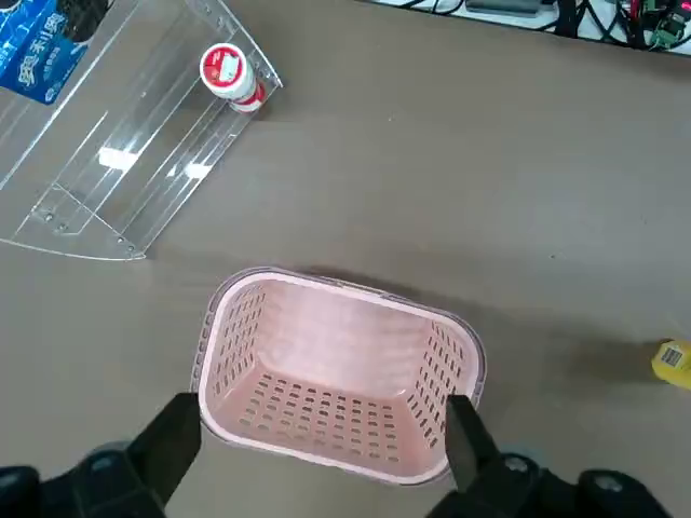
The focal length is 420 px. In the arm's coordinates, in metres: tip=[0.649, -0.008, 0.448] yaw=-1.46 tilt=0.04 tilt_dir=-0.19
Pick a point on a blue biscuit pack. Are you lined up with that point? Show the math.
Blue biscuit pack: at (46, 35)
Spot straight below the gripper: (340, 290)
Offset right in the picture ~ -0.236 m
Offset up in the picture ~ 0.221 m
Picture right, in the arm's axes = (cos(yaw), sin(yaw)) = (cos(-1.46), sin(-1.46)) = (0.111, -0.994)
Picture up, in the arm's axes = (-sin(yaw), cos(yaw)) = (0.994, 0.111)
Move = offset right * picture right + offset up * picture up = -0.236 * (0.111, -0.994) + 0.221 * (0.994, 0.111) = (0.193, 0.259) m
Goal = tip + move = (0.649, -0.008) + (0.193, 0.259) = (0.842, 0.251) m
Distance to move = sqrt(0.193**2 + 0.259**2) = 0.323 m
Lined up (within 0.02 m)? 0.323 >= 0.02, so no
